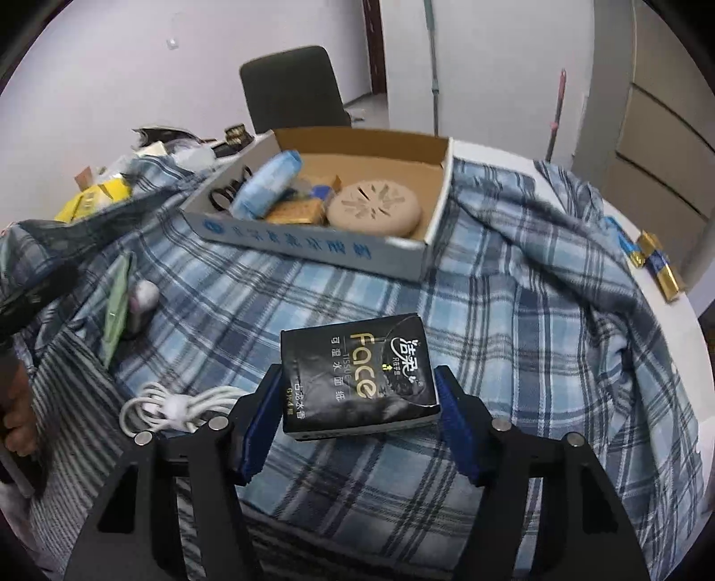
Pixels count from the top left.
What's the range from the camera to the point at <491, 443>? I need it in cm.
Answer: I'd say 6.6 cm.
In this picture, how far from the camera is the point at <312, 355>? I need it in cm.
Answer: 11.2 cm from the camera.
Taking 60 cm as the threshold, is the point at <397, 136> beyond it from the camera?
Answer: nope
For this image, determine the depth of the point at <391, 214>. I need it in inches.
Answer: The depth is 8.5 in.
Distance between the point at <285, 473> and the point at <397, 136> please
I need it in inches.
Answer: That's roughly 13.0 in.
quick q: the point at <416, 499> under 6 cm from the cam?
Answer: nope
